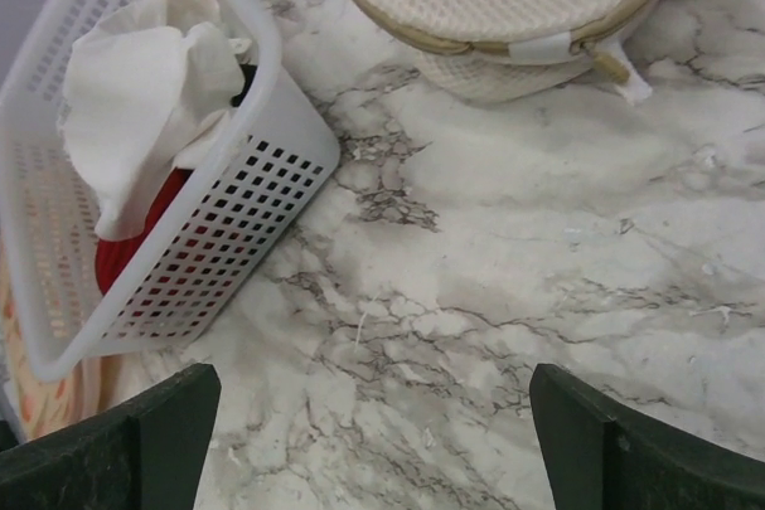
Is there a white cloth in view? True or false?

True

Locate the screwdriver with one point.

I can't spot any screwdriver.

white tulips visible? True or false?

False

